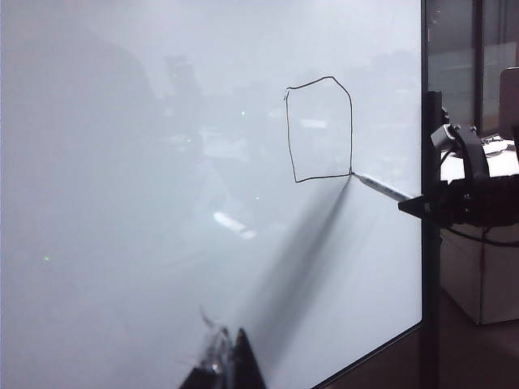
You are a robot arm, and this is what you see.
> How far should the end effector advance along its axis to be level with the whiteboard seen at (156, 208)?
~319 mm
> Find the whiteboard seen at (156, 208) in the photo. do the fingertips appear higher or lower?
lower
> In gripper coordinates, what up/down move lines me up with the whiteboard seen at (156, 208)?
down 152 mm
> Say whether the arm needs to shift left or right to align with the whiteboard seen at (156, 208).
left
